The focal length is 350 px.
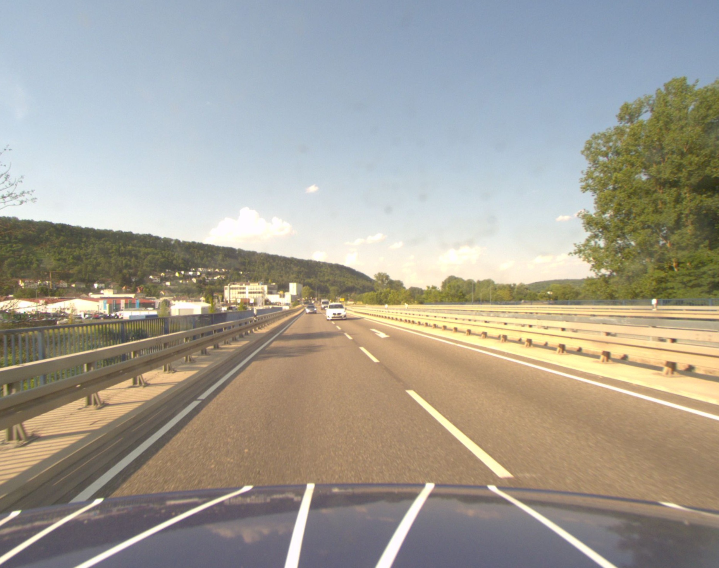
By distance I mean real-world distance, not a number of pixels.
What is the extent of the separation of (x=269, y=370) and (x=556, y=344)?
699 cm

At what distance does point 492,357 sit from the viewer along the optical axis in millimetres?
9758

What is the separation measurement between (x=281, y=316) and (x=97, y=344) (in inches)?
989

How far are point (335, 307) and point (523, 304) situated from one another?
1577 cm

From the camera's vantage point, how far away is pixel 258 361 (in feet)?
33.2

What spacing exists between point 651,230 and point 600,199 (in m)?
8.19

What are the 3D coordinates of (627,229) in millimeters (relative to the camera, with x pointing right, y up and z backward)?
(38450, 7570, -58777)

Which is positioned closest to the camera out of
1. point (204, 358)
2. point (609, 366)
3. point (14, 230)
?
point (609, 366)

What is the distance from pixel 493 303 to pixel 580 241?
42.8 m

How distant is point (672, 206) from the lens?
54501 millimetres

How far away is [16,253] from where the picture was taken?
1487cm

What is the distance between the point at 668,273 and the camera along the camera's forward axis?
52575 millimetres

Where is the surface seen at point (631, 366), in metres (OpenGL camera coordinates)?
(5.50, -1.76, -8.07)

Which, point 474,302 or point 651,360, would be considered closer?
point 651,360

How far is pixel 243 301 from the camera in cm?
5757

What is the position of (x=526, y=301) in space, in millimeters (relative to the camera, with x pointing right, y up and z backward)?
(13889, -1670, -32538)

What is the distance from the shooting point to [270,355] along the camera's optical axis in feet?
37.0

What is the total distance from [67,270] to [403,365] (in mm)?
17229

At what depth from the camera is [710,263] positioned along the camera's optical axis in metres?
44.1

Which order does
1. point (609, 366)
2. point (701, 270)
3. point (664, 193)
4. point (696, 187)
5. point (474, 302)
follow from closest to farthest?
point (609, 366)
point (474, 302)
point (701, 270)
point (664, 193)
point (696, 187)

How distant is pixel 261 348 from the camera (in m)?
13.1

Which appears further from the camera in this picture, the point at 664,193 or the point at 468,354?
the point at 664,193
